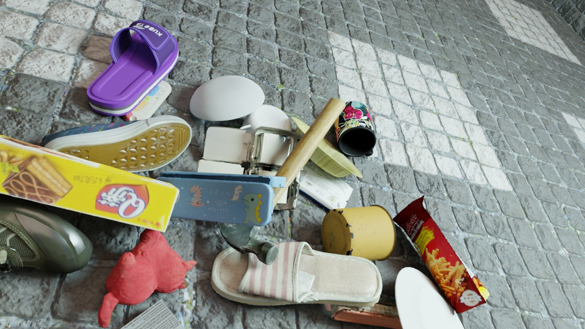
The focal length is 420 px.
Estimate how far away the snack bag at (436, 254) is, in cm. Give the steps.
Edge pixels: (406, 206), (475, 306)
Physical span across the line of sight ≈ 22.5 cm
Span in the image = √((475 − 406)² + (306 − 206)²) = 121 px
Distance = focal length × physical span ÷ span in the image = 420 × 22.5 ÷ 121 = 78.1 cm
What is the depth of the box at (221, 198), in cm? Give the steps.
Edge pixels: (156, 178), (284, 185)
Physical span across the line of sight ≈ 20.0 cm
Span in the image = √((284 − 156)² + (185 − 178)²) = 128 px
Distance = focal length × physical span ÷ span in the image = 420 × 20.0 ÷ 128 = 65.6 cm
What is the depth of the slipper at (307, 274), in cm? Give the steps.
Edge pixels: (211, 273), (380, 274)
Physical span across the line of sight ≈ 25.6 cm
Span in the image = √((380 − 211)² + (274 − 273)²) = 169 px
Distance = focal length × physical span ÷ span in the image = 420 × 25.6 ÷ 169 = 63.6 cm
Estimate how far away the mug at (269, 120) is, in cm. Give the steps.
Edge pixels: (240, 127), (291, 125)
Physical span across the line of sight ≈ 10.1 cm
Span in the image = √((291 − 240)² + (127 − 125)²) = 51 px
Distance = focal length × physical span ÷ span in the image = 420 × 10.1 ÷ 51 = 83.2 cm
